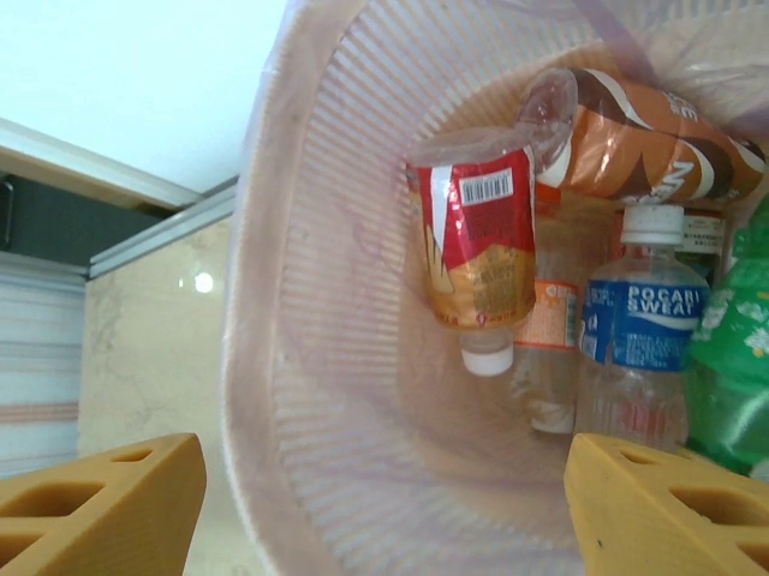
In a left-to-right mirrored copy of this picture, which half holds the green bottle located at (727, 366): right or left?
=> Left
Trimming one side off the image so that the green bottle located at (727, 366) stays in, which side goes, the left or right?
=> Left
